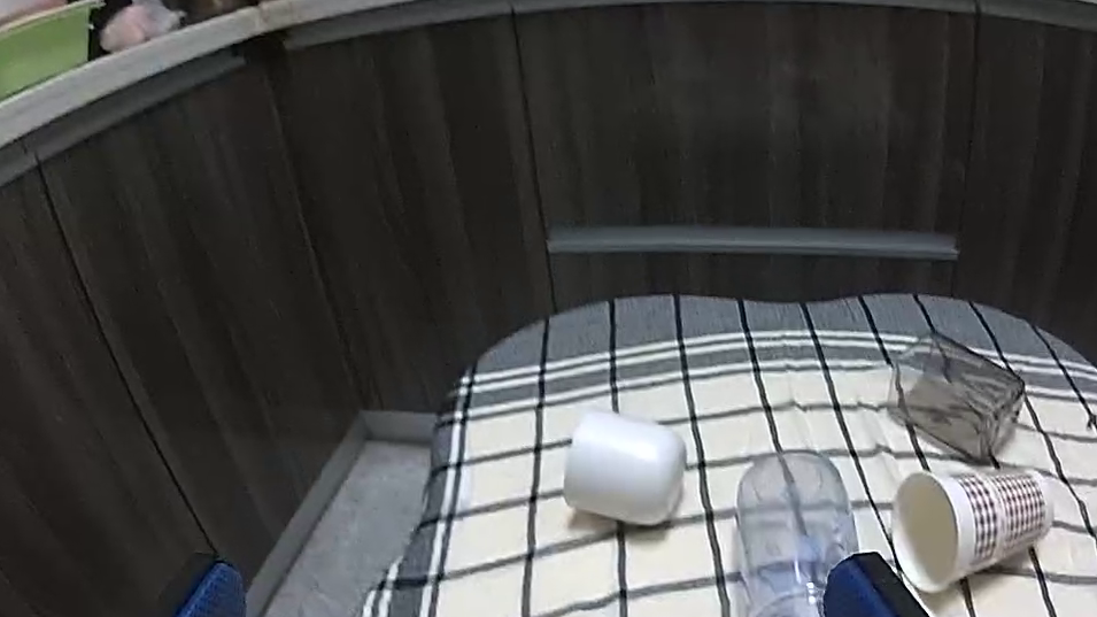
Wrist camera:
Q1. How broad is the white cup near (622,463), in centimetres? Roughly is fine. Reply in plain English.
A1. The true width of the white cup near (622,463) is 7 centimetres.

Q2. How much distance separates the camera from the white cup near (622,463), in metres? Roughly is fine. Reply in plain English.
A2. The depth of the white cup near (622,463) is 0.42 metres.

